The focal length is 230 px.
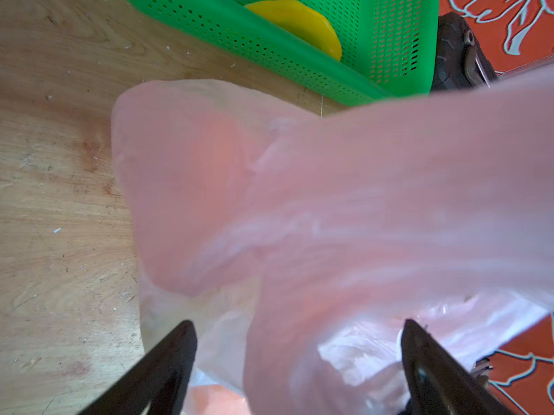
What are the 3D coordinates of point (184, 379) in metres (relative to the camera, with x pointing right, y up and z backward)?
(-0.035, -0.061, -0.094)

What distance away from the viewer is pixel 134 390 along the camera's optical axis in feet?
0.230

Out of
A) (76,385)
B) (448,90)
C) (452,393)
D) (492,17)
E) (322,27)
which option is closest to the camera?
(452,393)

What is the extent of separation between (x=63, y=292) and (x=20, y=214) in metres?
0.065

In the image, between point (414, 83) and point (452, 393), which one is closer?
point (452, 393)

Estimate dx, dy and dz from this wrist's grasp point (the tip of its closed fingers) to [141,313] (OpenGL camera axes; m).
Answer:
(-0.130, -0.043, -0.133)

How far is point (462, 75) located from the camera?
36.6 cm

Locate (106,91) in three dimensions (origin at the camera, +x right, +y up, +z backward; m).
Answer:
(-0.148, 0.095, -0.215)

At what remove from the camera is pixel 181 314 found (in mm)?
209

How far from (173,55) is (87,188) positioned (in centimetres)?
14.2

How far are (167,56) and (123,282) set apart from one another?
0.205 meters

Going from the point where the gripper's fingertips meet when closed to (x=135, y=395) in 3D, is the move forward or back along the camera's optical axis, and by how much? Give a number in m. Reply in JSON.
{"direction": "back", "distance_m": 0.025}

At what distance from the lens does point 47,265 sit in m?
0.204

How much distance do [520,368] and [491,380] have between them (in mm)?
80

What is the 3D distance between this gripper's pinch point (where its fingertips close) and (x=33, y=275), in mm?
222

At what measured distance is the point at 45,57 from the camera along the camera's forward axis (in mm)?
198

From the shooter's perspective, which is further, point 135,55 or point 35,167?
point 135,55

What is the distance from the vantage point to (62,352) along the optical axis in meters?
0.209

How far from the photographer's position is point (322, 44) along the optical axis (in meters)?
0.280

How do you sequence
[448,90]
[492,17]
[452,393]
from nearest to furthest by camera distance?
[452,393], [448,90], [492,17]

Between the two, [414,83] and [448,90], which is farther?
[448,90]

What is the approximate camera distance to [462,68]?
0.365m

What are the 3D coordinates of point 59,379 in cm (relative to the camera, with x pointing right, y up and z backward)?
(-17.4, -12.9, -20.9)

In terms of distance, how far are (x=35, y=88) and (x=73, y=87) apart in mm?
23

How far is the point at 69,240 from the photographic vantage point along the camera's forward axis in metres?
0.208

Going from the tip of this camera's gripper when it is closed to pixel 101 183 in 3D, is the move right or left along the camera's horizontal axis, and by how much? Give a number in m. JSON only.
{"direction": "left", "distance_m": 0.159}

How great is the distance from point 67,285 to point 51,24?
197 mm
